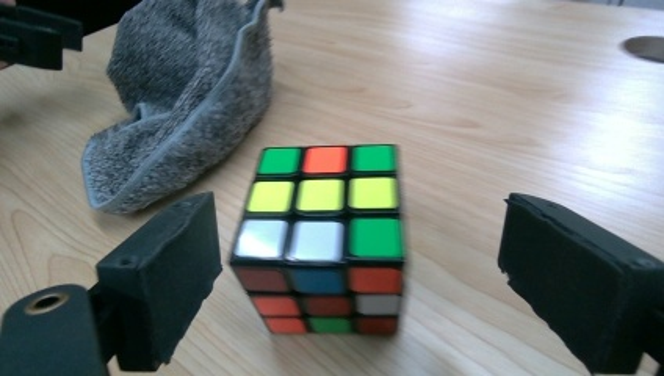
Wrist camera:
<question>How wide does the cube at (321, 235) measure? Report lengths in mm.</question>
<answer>55 millimeters wide.</answer>
